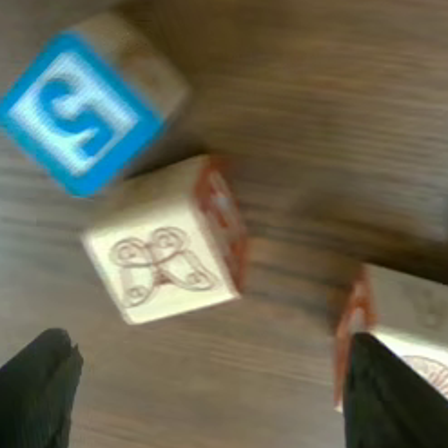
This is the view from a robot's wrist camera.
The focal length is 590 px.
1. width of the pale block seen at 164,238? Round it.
It's about 0.04m across.
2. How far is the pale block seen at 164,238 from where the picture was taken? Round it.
Estimated at 0.14m.
